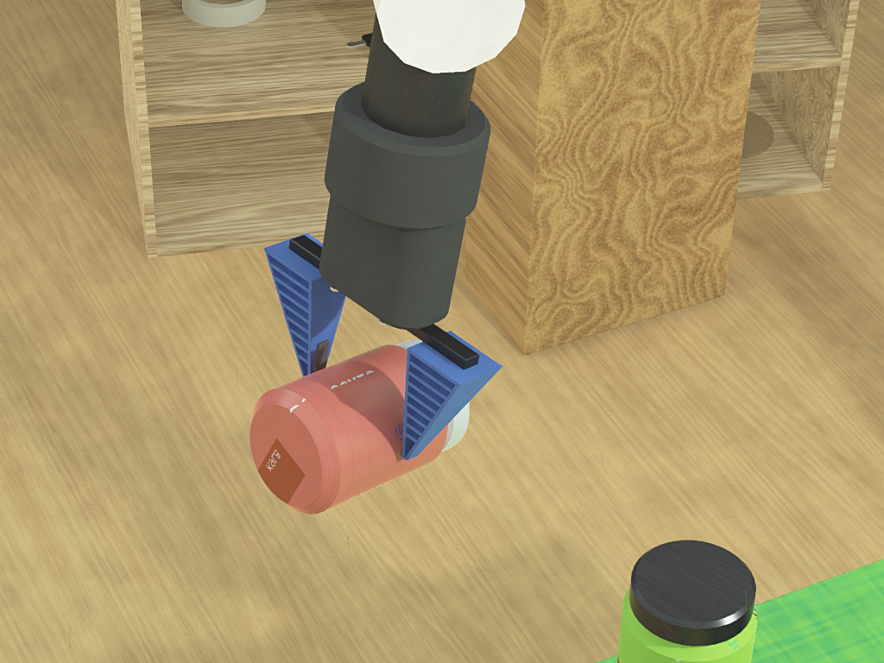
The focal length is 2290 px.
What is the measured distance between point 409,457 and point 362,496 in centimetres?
107.0

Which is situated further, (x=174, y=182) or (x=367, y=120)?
(x=174, y=182)

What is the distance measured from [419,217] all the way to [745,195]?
1580 mm

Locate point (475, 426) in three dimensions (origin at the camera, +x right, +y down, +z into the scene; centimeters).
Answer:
(3.3, 9.4, 224.8)

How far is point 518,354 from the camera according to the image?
7.670ft

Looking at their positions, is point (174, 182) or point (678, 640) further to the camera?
point (174, 182)

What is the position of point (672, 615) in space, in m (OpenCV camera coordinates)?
(0.101, 0.124, 0.998)

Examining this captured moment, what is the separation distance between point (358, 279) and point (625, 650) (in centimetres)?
21.0

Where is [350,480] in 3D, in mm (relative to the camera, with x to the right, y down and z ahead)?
(-44, 71, 1085)

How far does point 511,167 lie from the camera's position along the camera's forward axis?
87.98 inches

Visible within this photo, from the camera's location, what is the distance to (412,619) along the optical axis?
204.1 centimetres

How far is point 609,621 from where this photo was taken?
6.705ft

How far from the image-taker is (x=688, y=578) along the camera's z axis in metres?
1.02

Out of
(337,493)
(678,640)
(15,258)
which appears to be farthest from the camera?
(15,258)

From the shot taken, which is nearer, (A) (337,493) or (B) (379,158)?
(B) (379,158)

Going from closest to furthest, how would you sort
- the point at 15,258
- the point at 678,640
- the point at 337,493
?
the point at 678,640
the point at 337,493
the point at 15,258

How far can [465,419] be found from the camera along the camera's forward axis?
1.14 meters

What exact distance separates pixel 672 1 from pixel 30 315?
741 millimetres

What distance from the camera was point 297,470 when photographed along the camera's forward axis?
1090mm

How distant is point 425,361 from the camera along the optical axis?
1.06m

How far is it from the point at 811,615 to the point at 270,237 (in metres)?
1.34

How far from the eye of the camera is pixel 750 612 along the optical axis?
3.314ft

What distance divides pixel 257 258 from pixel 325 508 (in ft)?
4.53
